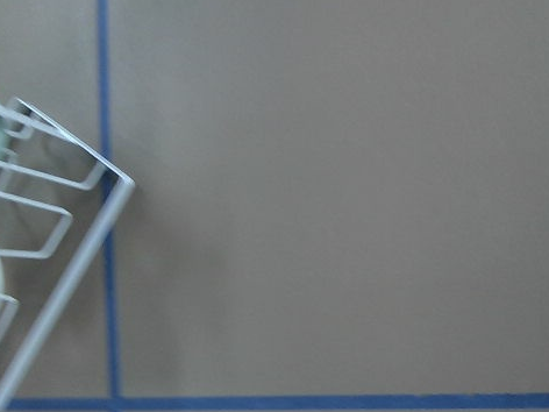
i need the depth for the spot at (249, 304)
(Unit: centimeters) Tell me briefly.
From the lens, the spot at (249, 304) is about 37cm away.
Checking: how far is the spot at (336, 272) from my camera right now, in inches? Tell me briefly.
Relative to the camera, the spot at (336, 272) sits at a depth of 14in.
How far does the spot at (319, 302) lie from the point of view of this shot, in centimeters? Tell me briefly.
From the viewpoint of this photo, the spot at (319, 302) is 36cm away.
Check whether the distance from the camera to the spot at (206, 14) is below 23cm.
Nope.
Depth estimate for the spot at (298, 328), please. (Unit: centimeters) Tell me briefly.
From where the picture was taken, the spot at (298, 328) is about 36cm away.
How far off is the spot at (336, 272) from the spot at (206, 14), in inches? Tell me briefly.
The distance separating the spot at (206, 14) and the spot at (336, 272) is roughly 8in.
